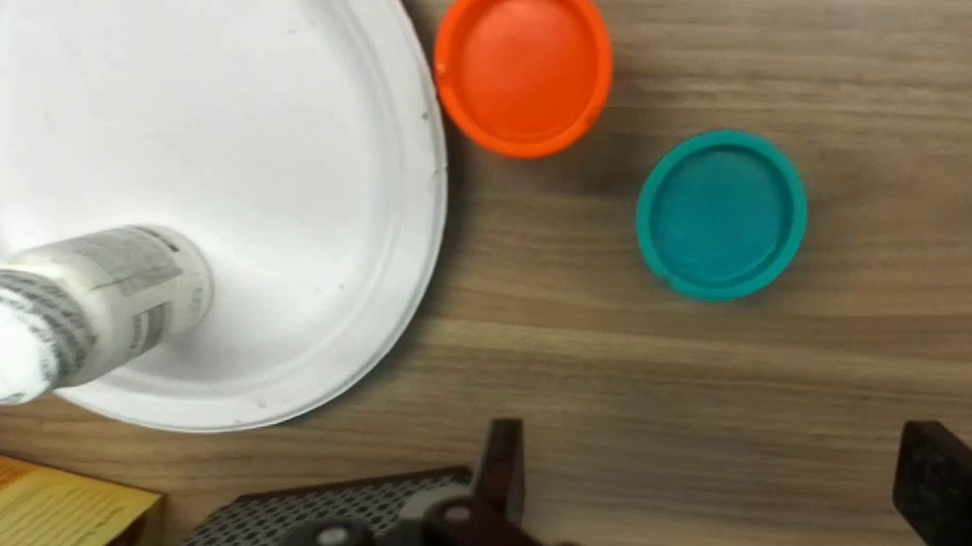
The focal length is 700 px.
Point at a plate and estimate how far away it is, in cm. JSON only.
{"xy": [292, 142], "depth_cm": 26.3}
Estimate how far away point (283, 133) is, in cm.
26.3
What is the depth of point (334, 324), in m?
0.28
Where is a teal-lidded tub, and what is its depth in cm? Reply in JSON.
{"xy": [720, 216], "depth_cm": 21.5}
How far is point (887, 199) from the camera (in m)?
0.26
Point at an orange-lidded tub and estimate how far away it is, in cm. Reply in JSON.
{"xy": [522, 77], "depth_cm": 20.4}
